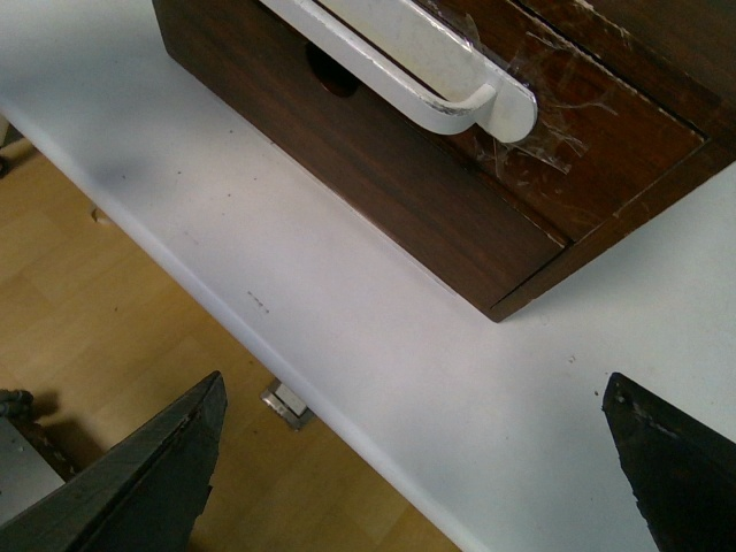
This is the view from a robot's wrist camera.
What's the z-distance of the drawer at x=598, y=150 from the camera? 19.0 centimetres
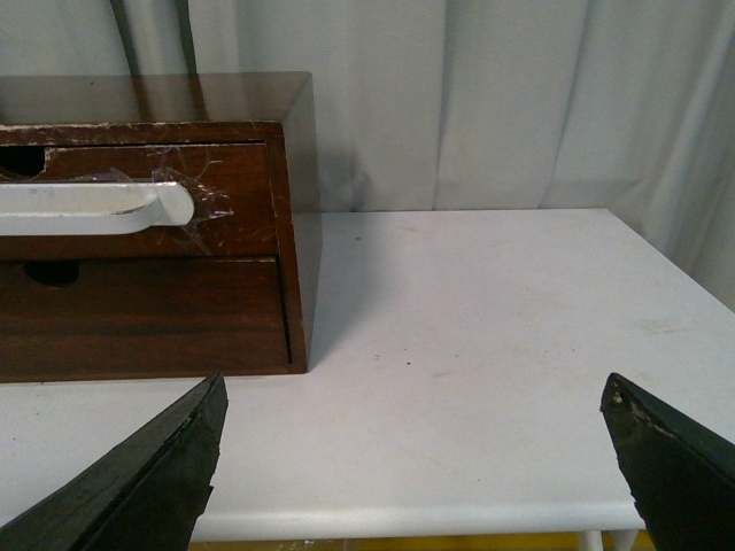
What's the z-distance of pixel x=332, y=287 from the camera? 52.3 centimetres
